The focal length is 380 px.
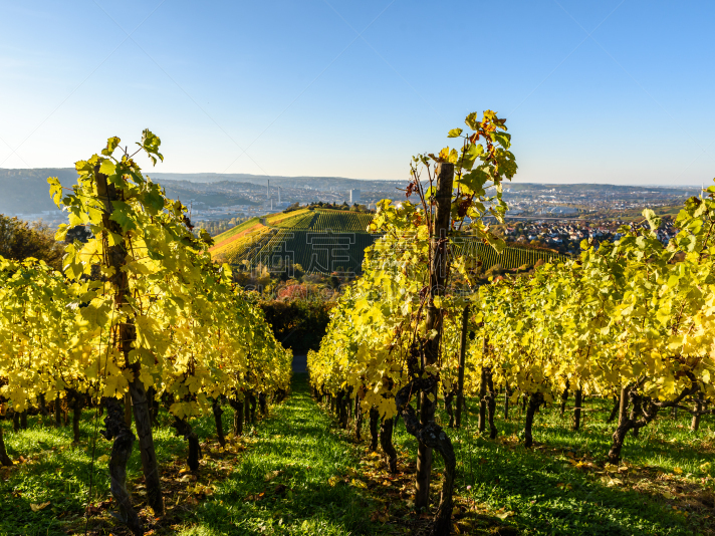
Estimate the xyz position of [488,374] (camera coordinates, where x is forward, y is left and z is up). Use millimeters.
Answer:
(8477, -2931, -2393)

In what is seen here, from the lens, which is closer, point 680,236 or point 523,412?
point 680,236

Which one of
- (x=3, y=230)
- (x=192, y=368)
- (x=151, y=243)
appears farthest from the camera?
(x=3, y=230)

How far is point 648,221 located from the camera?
3.92 meters

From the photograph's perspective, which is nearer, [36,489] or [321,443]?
[36,489]

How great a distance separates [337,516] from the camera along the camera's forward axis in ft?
12.3

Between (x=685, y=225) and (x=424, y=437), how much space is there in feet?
10.2

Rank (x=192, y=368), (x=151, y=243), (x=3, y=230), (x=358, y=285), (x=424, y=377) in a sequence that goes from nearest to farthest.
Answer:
(x=151, y=243)
(x=424, y=377)
(x=192, y=368)
(x=358, y=285)
(x=3, y=230)

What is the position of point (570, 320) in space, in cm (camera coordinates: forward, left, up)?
(492, -278, -69)

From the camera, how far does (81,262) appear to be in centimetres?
293

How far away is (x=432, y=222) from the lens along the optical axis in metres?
3.46

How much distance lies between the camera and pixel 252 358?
8.80 m

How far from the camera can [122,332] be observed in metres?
3.25

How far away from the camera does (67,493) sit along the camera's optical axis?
4.49 meters

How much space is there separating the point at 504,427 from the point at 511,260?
188 feet

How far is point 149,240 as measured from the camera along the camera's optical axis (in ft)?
9.49

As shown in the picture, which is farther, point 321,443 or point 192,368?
point 321,443

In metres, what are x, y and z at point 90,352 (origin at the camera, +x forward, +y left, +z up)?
(3.19, 2.22, -0.71)

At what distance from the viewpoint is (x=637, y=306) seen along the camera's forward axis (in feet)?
14.2

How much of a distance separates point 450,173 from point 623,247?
2020mm

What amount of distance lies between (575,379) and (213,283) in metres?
5.34

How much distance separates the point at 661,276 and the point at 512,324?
2.86 metres

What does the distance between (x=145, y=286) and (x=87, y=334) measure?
60 cm
